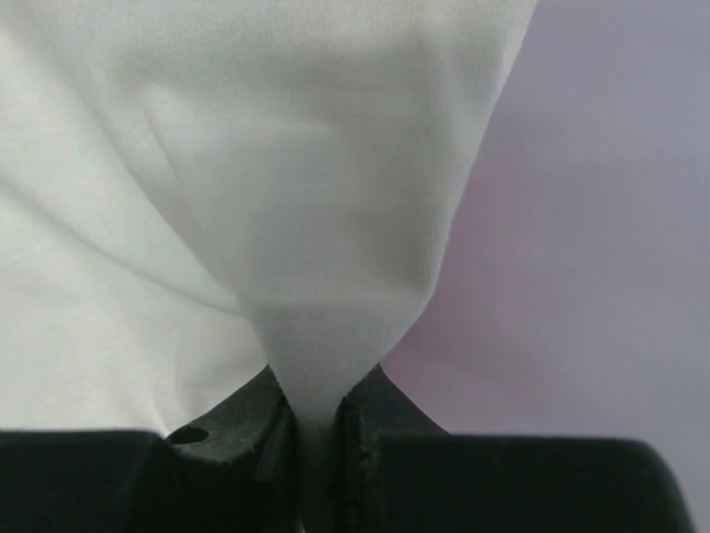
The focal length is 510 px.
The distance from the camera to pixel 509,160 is 10 inches.
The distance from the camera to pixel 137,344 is 8 inches.
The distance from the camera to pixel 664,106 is 8 inches.
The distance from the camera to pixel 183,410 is 8 inches.
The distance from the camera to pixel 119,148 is 8 inches.
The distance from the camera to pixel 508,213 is 10 inches.
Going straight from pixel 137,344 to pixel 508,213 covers 7 inches.
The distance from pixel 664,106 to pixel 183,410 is 9 inches.
